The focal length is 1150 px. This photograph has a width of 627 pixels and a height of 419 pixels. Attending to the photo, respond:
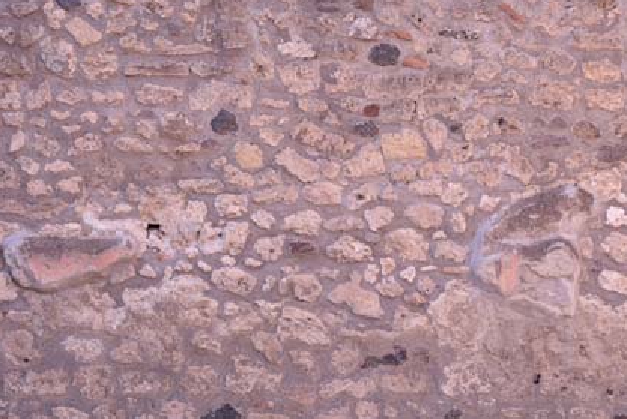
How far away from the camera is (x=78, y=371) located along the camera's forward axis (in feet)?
14.0

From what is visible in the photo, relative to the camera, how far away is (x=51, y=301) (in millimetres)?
4246

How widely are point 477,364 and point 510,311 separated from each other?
0.23 meters

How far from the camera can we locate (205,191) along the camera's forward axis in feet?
14.2

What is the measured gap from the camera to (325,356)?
14.5 feet

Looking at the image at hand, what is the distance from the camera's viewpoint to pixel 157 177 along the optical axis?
4.30 meters

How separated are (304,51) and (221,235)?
0.76m

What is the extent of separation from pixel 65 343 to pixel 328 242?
3.46 ft

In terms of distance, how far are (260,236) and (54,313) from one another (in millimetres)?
823

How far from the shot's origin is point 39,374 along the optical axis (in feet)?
13.9

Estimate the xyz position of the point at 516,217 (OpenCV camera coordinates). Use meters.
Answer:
(0.76, 0.02, 4.53)

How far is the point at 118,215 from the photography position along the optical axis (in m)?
4.28

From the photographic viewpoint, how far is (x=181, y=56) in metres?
4.30

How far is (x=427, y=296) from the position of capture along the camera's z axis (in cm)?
447

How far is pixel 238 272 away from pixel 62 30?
3.69 ft

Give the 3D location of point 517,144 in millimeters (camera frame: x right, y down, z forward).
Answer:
(773, -252, 4538)

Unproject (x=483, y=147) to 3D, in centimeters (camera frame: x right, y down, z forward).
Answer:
(64, -24, 451)

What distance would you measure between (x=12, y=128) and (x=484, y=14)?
1858 mm
